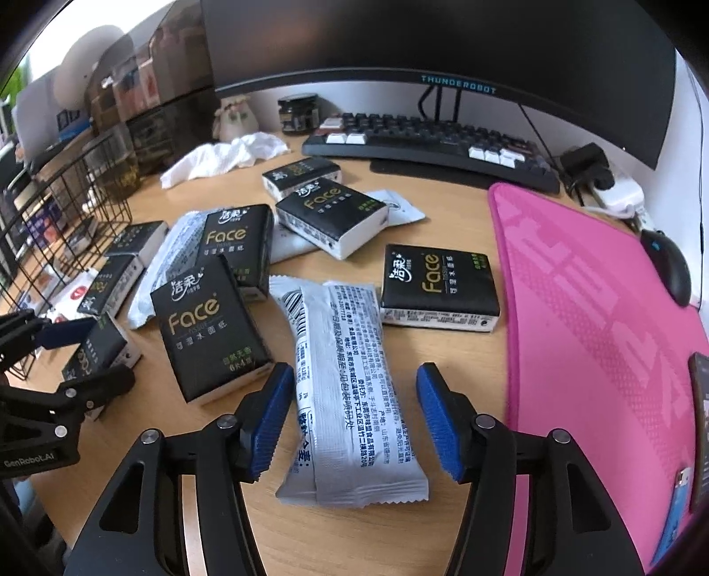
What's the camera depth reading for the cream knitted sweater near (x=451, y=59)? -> no cream knitted sweater in view
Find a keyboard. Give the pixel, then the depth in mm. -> (x=434, y=149), 259 millimetres
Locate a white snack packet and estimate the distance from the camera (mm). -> (x=346, y=390), 101 millimetres
